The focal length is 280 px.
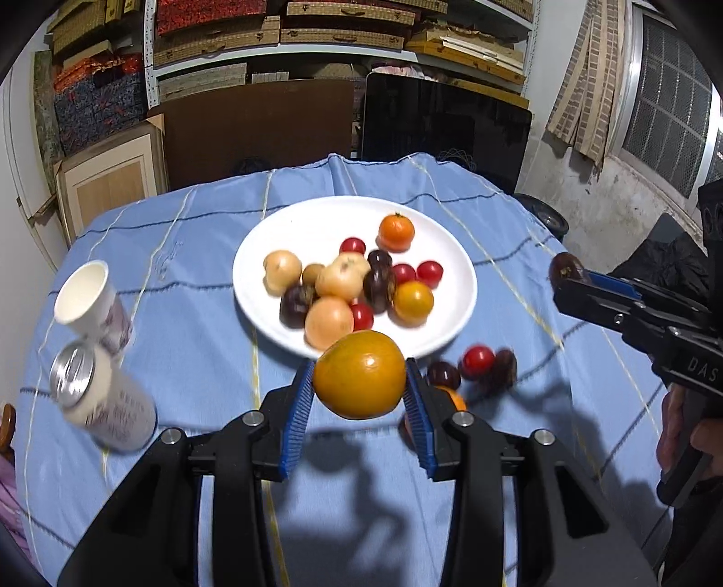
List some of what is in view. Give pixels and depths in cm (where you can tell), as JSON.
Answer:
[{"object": "drink can", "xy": [103, 403]}, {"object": "blue striped cloth", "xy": [180, 317], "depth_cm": 24.8}, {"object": "red fruit", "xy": [477, 362], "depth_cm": 22.6}, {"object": "white plate", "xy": [266, 235], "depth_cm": 31.3}, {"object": "orange fruit", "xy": [360, 373], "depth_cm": 9.5}, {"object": "paper cup", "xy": [89, 298]}]

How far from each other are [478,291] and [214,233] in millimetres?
363

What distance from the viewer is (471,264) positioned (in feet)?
0.971

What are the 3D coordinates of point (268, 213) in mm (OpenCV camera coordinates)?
(-141, -122, 395)

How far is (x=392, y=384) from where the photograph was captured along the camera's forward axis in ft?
0.318

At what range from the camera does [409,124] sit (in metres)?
1.061

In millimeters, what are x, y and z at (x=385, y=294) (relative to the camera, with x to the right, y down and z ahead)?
(22, 1, 255)

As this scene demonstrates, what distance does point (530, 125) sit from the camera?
121.2 cm

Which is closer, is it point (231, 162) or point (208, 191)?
point (208, 191)

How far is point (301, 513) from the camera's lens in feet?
0.487

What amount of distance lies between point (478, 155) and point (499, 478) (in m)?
1.526

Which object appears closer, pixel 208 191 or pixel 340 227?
pixel 340 227

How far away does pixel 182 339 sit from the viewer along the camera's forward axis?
231 mm

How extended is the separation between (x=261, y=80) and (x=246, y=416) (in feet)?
4.196

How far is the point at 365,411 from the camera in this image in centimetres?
9.6

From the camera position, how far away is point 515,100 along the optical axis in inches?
42.05

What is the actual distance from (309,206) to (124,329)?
0.891ft

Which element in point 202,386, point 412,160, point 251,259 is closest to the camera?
point 202,386
